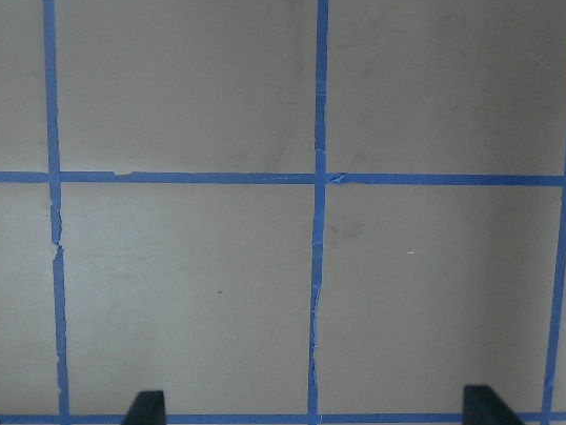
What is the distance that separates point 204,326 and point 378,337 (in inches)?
6.61

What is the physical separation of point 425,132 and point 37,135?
35.2 cm

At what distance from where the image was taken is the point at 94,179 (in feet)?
1.45

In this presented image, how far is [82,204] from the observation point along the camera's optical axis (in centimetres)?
44.5

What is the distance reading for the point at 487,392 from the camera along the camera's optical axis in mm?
138

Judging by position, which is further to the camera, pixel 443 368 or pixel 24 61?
pixel 443 368

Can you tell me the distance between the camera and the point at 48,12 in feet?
1.39

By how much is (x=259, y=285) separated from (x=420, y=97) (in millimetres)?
228

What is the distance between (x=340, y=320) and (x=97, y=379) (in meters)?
0.24

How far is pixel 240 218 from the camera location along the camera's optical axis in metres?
0.45

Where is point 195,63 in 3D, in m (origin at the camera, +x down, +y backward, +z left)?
(-0.132, -0.436, 0.078)

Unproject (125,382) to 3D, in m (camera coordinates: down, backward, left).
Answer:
(0.165, -0.466, 0.152)

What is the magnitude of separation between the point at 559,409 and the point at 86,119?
21.17 inches

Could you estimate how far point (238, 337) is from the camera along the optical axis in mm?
467

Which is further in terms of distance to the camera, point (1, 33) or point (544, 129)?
point (544, 129)

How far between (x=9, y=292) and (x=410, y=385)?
1.295 feet

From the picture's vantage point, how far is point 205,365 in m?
0.47

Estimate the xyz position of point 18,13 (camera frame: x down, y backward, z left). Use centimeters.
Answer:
(-17.4, -42.4, 23.1)

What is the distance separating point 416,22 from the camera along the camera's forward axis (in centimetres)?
44.1

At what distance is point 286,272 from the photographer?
0.46 m
